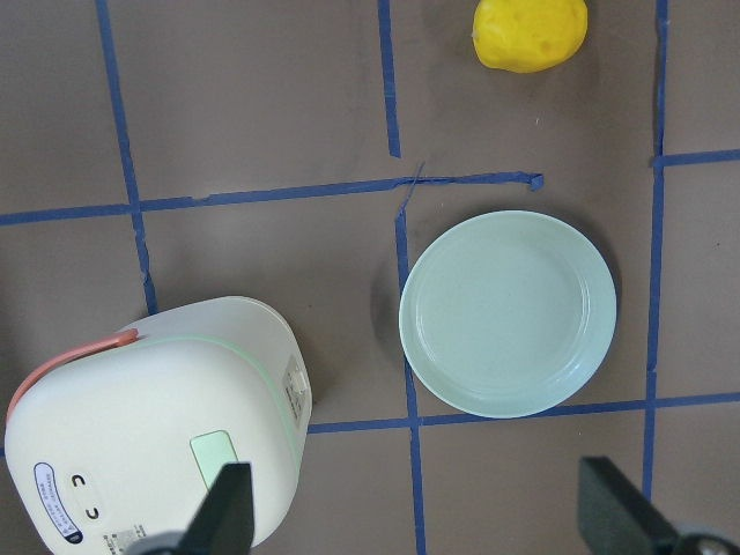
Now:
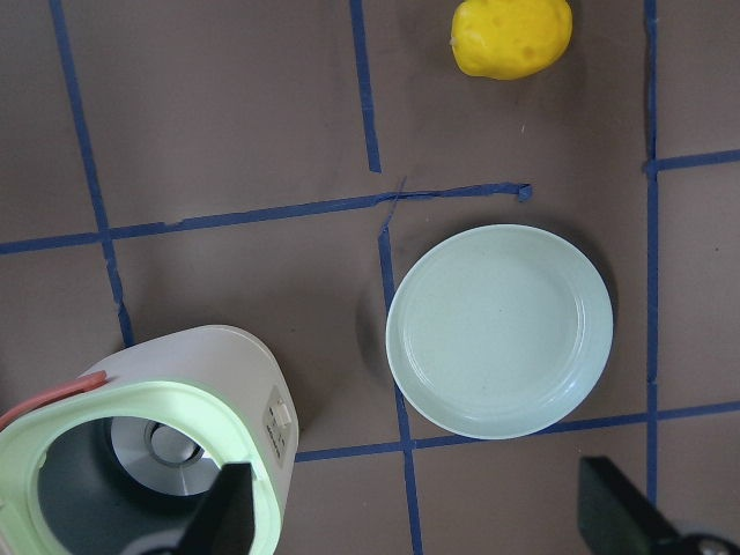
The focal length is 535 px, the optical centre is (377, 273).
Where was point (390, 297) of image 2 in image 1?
[404, 278]
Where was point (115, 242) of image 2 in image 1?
[144, 214]
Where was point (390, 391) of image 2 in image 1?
[400, 368]
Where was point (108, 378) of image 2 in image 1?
[139, 336]
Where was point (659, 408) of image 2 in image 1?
[658, 396]
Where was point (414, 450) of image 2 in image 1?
[421, 427]
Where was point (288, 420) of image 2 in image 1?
[304, 387]
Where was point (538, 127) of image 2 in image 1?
[551, 120]
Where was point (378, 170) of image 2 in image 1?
[398, 155]
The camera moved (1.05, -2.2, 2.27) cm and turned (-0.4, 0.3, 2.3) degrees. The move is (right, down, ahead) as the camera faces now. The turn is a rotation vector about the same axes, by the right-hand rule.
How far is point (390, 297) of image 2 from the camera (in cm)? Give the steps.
Match in image 1: (404, 278)
Lens distortion: small
Without the rotation = (404, 278) rotated by (0.4, -0.3, -2.3) degrees = (401, 273)
Shift in y = 273 - 297 = -24 px
Pixels from centre = 273 - 273 = 0 px
Depth = (focal length × move down - pixels from centre × move ahead) / shift = (535 × (-2.2) - 0 × 2.27) / (-24) = (-1177 - 0) / (-24) = -1177 / (-24) = 49.0 cm
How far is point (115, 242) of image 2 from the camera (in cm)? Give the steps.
Match in image 1: (144, 214)
Lens distortion: small
Without the rotation = (144, 214) rotated by (0.4, -0.3, -2.3) degrees = (138, 220)
Shift in x = 138 - 115 = 23 px
Pixels from centre = 138 - 377 = -239 px
Depth = (focal length × move right - pixels from centre × move ahead) / shift = (535 × 1.05 - (-239) × 2.27) / 23 = (561.75 - (-542.53)) / 23 = 1104.28 / 23 = 48.0 cm
